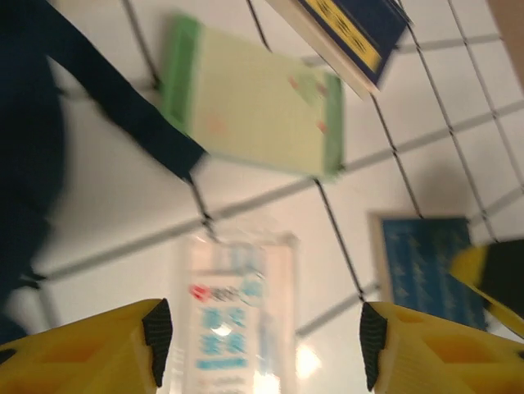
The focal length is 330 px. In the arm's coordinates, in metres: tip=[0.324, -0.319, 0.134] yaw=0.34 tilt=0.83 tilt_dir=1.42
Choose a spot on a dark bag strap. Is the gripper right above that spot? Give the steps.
Dark bag strap: pixel (106, 107)
Where the gripper would land: (173, 297)
Gap right in the picture ~ -0.050 m
Gap up in the picture ~ 0.114 m
Picture right, in the arm's axes = (cos(yaw), sin(yaw)) = (cos(0.34), sin(0.34)) = (0.943, 0.333)
Picture up, in the arm's axes = (-sin(yaw), cos(yaw)) = (-0.333, 0.943)
Move = gap right * picture right + gap up * picture up = -0.050 * (0.943, 0.333) + 0.114 * (-0.333, 0.943) = (-0.085, 0.091) m
Goal = tip + move = (0.324, -0.319) + (-0.085, 0.091) = (0.239, -0.228) m
Distance to move = sqrt((-0.085)**2 + 0.091**2) = 0.125 m
Lined up (within 0.02 m)? 0.125 >= 0.02, so no
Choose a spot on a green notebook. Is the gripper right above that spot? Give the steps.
Green notebook: pixel (254, 107)
Where the gripper would land: (173, 297)
Gap right in the picture ~ 0.045 m
Gap up in the picture ~ 0.131 m
Picture right, in the arm's axes = (cos(yaw), sin(yaw)) = (cos(0.34), sin(0.34)) = (0.943, 0.333)
Picture up, in the arm's axes = (-sin(yaw), cos(yaw)) = (-0.333, 0.943)
Move = gap right * picture right + gap up * picture up = 0.045 * (0.943, 0.333) + 0.131 * (-0.333, 0.943) = (-0.001, 0.139) m
Goal = tip + move = (0.324, -0.319) + (-0.001, 0.139) = (0.323, -0.180) m
Distance to move = sqrt((-0.001)**2 + 0.139**2) = 0.139 m
Lined up (within 0.02 m)? 0.139 >= 0.02, so no
